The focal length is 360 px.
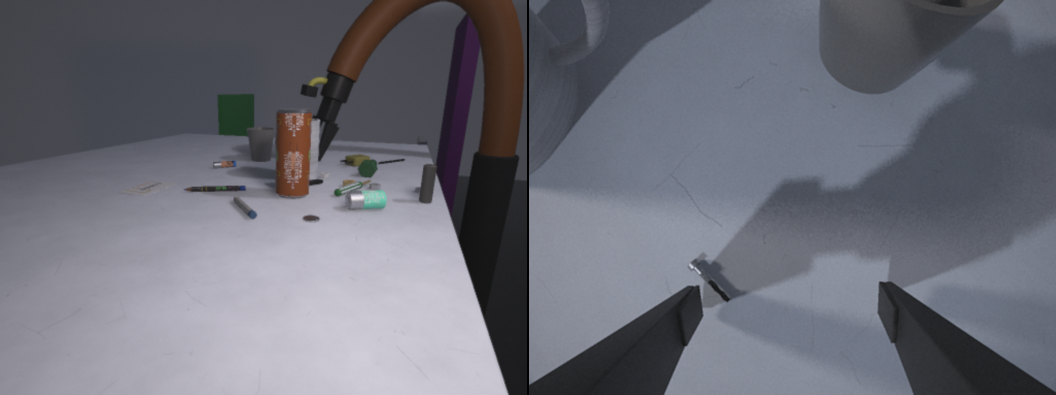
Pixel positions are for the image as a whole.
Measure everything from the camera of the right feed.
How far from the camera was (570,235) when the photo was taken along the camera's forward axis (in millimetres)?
141

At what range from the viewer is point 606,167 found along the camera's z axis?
14.7 cm

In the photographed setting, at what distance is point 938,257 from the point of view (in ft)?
0.49

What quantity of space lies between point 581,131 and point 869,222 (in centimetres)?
14.1

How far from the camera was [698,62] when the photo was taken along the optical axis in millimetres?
159

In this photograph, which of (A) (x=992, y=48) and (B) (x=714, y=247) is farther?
(A) (x=992, y=48)

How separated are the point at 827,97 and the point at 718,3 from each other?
0.08m

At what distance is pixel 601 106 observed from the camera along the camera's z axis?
152mm

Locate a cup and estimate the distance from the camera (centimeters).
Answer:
(891, 37), 10.6 centimeters

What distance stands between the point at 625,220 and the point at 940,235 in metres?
0.14

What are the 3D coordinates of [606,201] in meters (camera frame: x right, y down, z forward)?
(-0.082, 0.002, 0.145)

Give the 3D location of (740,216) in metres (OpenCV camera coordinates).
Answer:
(-0.022, 0.008, 0.148)

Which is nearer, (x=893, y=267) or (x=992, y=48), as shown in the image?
(x=893, y=267)

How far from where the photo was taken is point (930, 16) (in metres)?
0.09

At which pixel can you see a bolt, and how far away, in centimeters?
[707,278], 13.9 centimeters

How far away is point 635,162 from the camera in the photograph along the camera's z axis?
149mm

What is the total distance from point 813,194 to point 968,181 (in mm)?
76

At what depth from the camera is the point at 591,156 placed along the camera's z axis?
0.15 m
